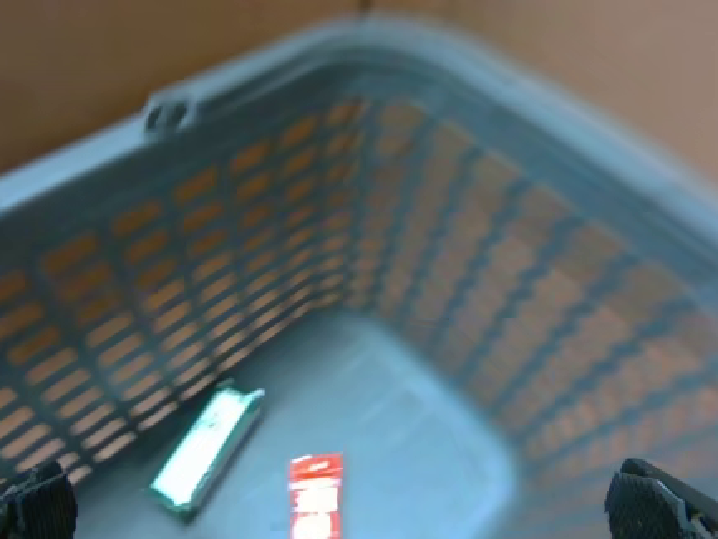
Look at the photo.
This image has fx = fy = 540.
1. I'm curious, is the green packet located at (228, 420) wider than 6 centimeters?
No
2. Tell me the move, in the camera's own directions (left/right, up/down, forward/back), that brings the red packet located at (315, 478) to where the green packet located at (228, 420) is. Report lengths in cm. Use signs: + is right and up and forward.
(-6.7, +4.5, -0.2)
